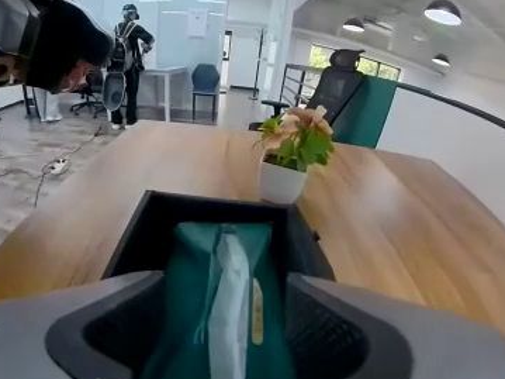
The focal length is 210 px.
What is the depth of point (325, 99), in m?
1.485
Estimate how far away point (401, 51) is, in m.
4.502
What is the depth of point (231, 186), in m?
0.357
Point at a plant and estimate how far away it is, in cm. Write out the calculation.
Pixel: (296, 141)
Opposite edges: (260, 141), (329, 137)
Apparent size = √((329 - 260)² + (141 - 137)²) = 69 px
Physical size ≈ 9.3 cm
Depth = focal length · physical size / apparent size = 210 · 9.3 / 69 = 28.3 cm
